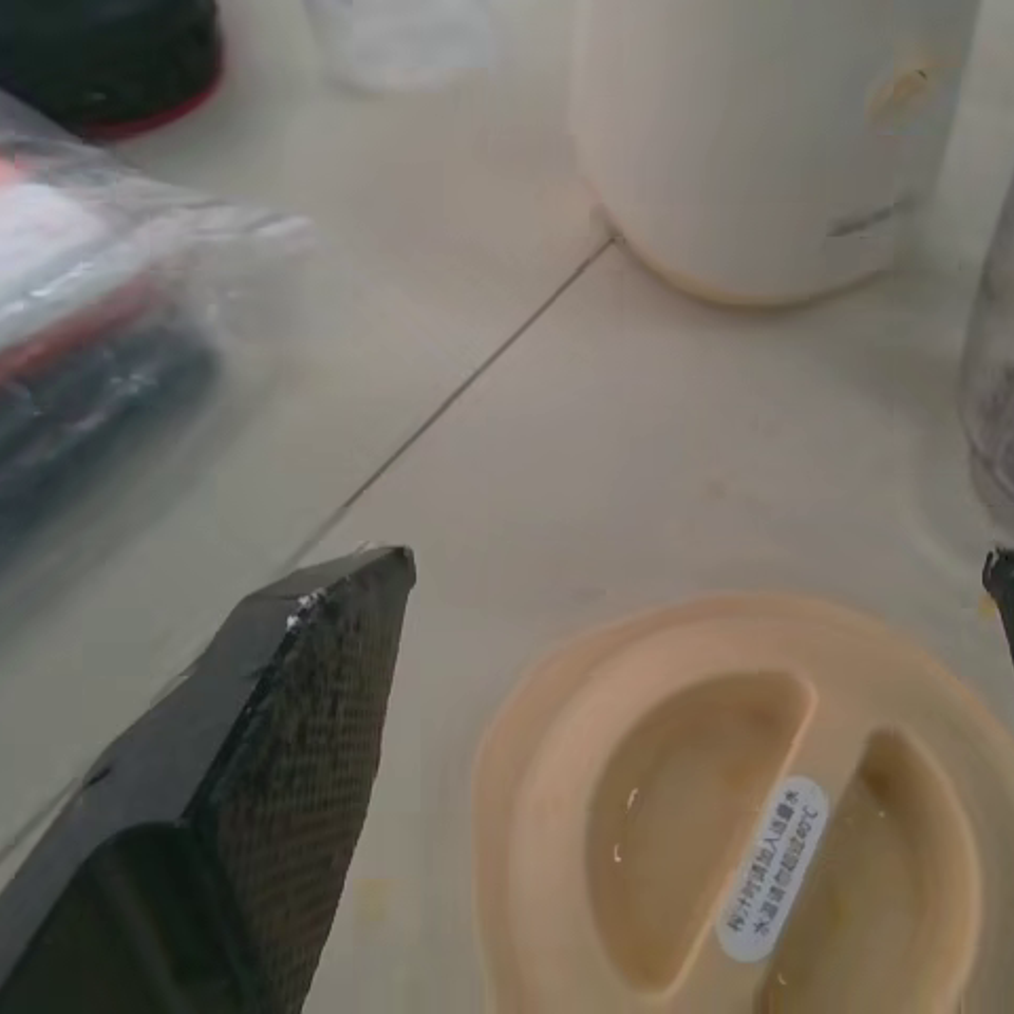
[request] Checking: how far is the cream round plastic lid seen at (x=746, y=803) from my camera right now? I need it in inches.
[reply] 7.3 in.
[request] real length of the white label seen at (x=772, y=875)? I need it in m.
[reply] 0.038 m.
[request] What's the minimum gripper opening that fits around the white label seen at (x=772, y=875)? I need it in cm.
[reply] 1.2 cm.
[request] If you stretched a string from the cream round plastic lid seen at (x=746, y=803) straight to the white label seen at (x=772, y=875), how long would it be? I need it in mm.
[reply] 23 mm.
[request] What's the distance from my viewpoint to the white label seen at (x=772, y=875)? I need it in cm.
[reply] 16.4 cm.
